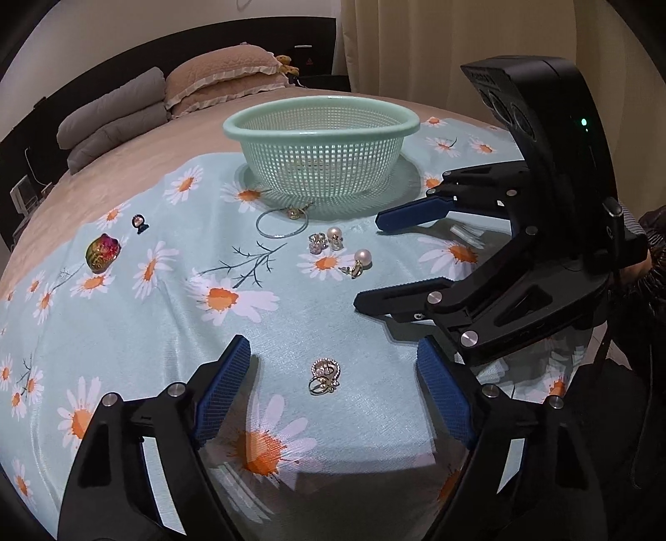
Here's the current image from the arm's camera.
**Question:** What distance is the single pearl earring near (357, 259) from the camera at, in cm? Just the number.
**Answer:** 17.6

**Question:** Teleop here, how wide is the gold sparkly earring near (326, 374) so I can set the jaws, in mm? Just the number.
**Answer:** 13

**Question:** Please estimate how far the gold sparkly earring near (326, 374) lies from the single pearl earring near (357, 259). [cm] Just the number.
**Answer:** 8.4

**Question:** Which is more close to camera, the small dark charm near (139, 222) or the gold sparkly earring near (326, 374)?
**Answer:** gold sparkly earring

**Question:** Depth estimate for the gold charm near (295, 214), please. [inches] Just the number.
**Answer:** 8.9

